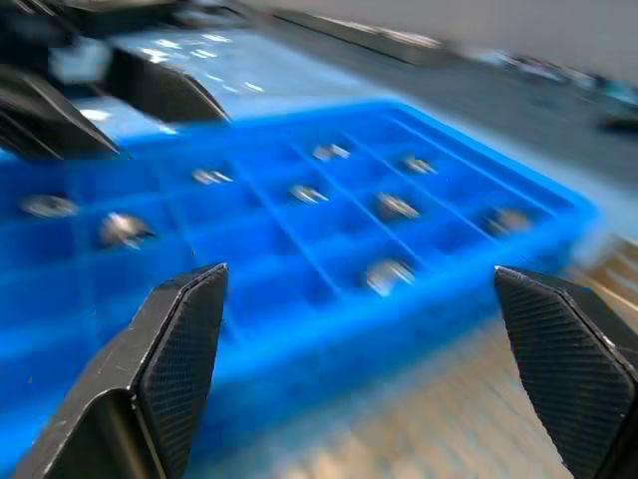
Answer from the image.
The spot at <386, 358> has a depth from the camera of 0.187 m.
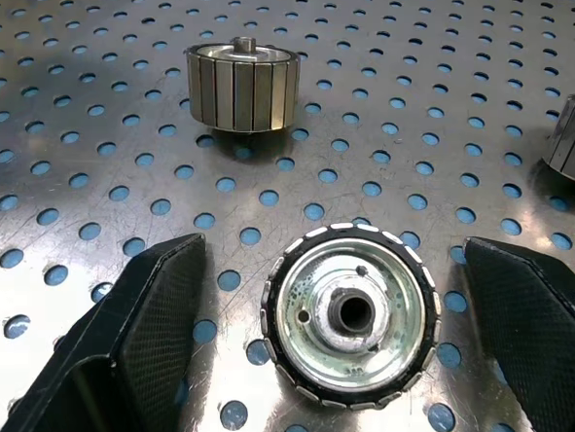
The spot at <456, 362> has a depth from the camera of 0.096 m.
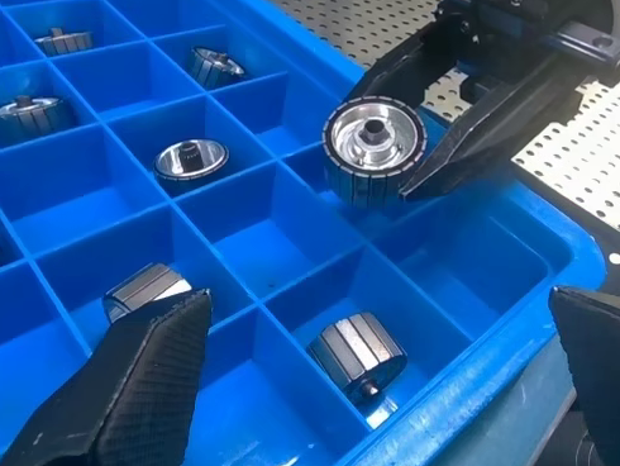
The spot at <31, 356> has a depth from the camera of 0.193 m.
